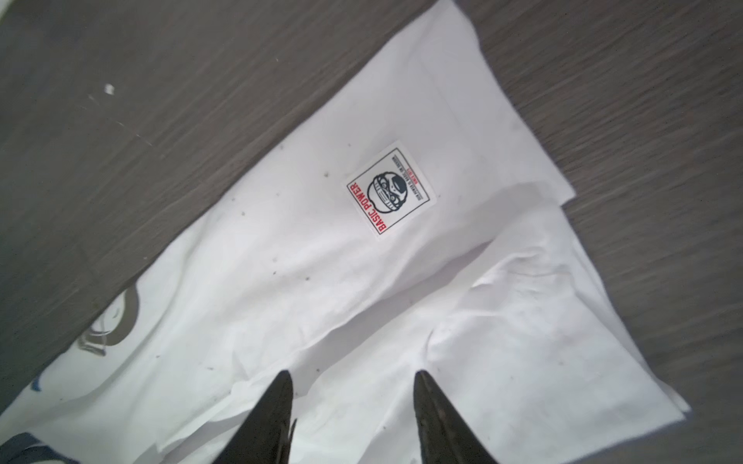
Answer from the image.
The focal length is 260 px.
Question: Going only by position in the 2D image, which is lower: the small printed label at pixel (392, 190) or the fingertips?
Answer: the fingertips

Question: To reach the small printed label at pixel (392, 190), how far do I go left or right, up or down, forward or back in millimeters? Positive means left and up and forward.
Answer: -23, 39, 88

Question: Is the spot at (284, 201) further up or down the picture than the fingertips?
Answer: up

